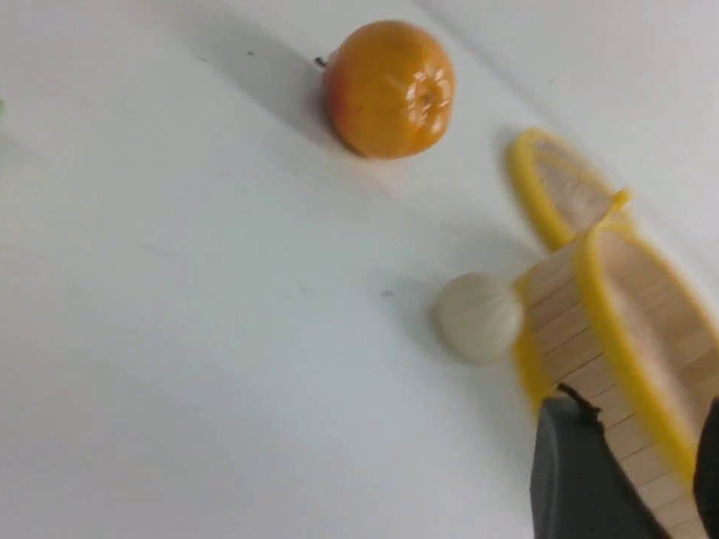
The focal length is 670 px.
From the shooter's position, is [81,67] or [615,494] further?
[81,67]

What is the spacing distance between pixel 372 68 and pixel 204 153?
118 mm

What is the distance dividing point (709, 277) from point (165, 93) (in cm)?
87.8

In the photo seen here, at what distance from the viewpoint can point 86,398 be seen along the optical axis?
21.9 centimetres

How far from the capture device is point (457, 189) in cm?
52.4

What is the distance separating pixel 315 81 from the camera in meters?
0.466

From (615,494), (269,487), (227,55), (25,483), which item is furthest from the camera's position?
(227,55)

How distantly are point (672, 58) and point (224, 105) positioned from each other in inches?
23.64

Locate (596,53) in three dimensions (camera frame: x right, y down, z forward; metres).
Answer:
(0.270, -0.246, 0.769)

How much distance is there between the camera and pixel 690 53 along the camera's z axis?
76.0cm

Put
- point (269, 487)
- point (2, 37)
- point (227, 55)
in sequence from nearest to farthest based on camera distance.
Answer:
1. point (269, 487)
2. point (2, 37)
3. point (227, 55)

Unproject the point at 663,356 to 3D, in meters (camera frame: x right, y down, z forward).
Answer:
(0.247, 0.071, 0.543)

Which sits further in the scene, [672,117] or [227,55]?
[672,117]

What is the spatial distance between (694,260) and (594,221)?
0.423 m

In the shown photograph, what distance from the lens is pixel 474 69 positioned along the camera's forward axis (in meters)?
0.761

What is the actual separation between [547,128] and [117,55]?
0.598 metres

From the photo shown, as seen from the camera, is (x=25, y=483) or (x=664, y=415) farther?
(x=664, y=415)

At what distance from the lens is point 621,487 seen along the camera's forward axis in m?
0.088

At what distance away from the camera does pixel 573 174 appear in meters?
0.666

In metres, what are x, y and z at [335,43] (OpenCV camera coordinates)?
(-0.019, -0.176, 0.530)

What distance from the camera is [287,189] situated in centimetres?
36.4

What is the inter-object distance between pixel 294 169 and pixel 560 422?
29.7cm

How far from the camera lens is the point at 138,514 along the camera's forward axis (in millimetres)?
207
